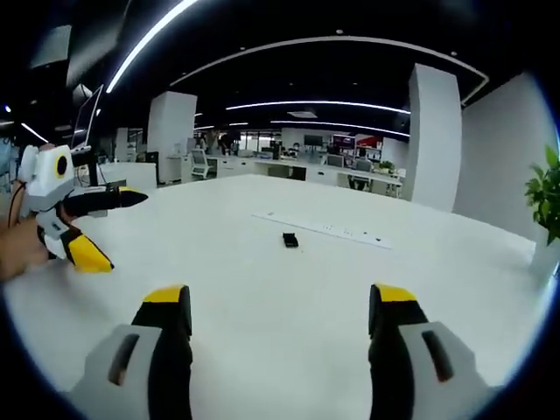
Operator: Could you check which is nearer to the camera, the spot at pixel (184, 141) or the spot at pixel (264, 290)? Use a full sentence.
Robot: From the camera's viewpoint, the closer of the spot at pixel (184, 141) and the spot at pixel (264, 290) is the spot at pixel (264, 290).
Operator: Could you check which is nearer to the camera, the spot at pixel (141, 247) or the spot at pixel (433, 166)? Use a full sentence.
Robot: From the camera's viewpoint, the closer of the spot at pixel (141, 247) and the spot at pixel (433, 166) is the spot at pixel (141, 247).
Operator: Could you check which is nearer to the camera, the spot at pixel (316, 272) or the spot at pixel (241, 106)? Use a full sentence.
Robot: From the camera's viewpoint, the closer of the spot at pixel (316, 272) and the spot at pixel (241, 106) is the spot at pixel (316, 272).
